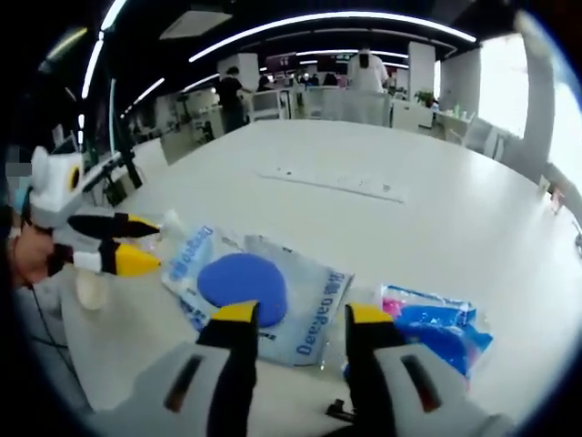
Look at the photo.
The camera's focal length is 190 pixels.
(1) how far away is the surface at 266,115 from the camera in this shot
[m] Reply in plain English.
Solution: Relative to the camera, the surface at 266,115 sits at a depth of 2.439 m.
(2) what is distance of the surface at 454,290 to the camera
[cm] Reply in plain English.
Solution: Along the camera's viewing axis, the surface at 454,290 is 15.8 cm out.
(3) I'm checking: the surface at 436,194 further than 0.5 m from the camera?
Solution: Nope
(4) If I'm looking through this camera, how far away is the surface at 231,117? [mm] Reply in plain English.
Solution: The range from the camera to the surface at 231,117 is 3004 mm.
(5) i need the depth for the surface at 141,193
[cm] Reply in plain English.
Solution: The distance between the lens and the surface at 141,193 is 42.9 cm.
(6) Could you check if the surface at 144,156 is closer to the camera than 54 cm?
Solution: Nope
